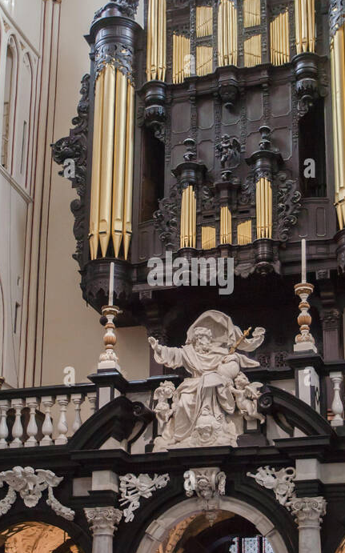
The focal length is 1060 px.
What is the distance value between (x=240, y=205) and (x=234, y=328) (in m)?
3.36

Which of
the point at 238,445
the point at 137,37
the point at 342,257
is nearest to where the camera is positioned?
the point at 238,445

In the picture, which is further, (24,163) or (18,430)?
(24,163)

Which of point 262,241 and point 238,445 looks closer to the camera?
point 238,445

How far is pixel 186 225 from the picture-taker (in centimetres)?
1544

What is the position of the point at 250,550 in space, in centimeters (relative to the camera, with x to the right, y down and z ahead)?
(113, 394, 1518)

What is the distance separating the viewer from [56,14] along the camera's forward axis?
20413 mm

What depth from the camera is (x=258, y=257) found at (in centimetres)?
1481

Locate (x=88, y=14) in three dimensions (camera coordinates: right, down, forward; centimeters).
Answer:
(-159, -494, 2028)

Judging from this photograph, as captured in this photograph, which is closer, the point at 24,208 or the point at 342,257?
the point at 342,257

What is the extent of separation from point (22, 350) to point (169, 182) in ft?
13.4

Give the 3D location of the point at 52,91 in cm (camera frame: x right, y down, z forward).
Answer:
(-222, -341, 1982)

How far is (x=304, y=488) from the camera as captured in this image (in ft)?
36.9

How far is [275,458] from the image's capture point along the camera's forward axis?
11604mm

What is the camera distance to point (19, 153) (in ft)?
62.0

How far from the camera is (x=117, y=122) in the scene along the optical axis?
16.6m

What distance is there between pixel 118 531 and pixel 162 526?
52cm

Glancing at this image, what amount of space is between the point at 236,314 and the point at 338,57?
4.05 meters

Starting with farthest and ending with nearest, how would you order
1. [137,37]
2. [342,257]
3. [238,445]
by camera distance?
[137,37], [342,257], [238,445]

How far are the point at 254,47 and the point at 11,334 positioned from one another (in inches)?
242

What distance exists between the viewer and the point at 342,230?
14.5 meters

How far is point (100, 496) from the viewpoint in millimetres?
11958

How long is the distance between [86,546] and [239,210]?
5.58 metres
